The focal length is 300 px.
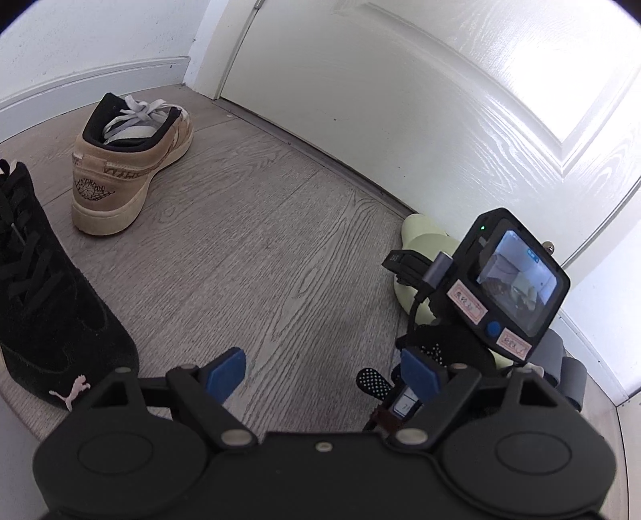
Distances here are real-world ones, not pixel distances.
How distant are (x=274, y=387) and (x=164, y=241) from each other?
166 millimetres

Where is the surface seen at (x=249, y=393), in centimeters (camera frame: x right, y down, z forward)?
(-5.7, 8.7, 20.3)

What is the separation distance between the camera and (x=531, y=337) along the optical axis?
154mm

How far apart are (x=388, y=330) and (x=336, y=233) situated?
0.142m

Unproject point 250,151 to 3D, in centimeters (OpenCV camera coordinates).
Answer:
(-11.6, -19.2, 41.7)

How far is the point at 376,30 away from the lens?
0.334 meters

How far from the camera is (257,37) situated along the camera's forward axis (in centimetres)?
38.3

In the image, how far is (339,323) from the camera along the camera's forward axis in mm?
288

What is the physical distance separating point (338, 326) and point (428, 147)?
0.338m

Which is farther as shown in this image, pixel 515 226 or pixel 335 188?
pixel 335 188

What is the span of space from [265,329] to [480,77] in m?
0.461

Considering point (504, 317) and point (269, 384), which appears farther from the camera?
point (269, 384)

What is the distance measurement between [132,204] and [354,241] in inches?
10.65

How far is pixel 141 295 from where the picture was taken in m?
0.206

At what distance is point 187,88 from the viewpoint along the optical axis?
1.526 ft

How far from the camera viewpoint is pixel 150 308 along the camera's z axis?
0.204 metres

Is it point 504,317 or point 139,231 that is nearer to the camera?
point 504,317

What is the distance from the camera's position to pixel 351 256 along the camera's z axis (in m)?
0.367

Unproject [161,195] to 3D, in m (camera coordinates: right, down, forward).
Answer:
(-0.180, -0.088, 0.279)

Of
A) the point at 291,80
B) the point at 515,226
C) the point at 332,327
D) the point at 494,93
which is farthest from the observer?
the point at 291,80

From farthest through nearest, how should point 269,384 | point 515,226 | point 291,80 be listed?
point 291,80
point 269,384
point 515,226

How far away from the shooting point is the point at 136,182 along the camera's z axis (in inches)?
7.98

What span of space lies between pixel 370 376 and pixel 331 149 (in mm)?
389
